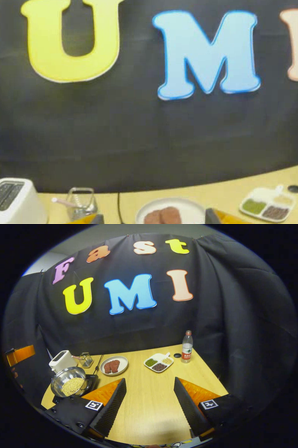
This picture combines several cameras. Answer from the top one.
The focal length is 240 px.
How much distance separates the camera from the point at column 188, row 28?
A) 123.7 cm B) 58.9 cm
B
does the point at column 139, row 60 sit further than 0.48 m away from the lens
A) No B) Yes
B
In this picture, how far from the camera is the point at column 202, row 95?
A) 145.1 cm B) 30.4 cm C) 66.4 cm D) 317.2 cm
C
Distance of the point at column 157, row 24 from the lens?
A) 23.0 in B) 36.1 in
A
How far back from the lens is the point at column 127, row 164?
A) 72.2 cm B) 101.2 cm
A
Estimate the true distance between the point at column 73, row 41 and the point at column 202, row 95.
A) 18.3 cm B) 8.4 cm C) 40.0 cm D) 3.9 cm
C
